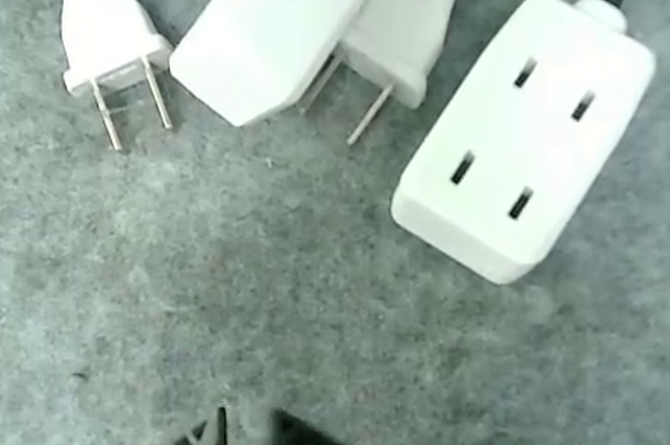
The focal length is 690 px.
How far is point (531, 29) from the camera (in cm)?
10.4
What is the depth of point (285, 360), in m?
0.126
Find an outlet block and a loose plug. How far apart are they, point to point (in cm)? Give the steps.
Outlet block: pixel (522, 140), depth ≈ 10.2 cm
Loose plug: pixel (105, 28), depth ≈ 11.8 cm
Gap across the image ≈ 7.0 cm
Depth gap = 11.8 - 10.2 = 1.6 cm
Total distance = √(gap across the image² + depth gap²) = √(7.0² + 1.6²) = 7.2 cm
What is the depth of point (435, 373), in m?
0.122
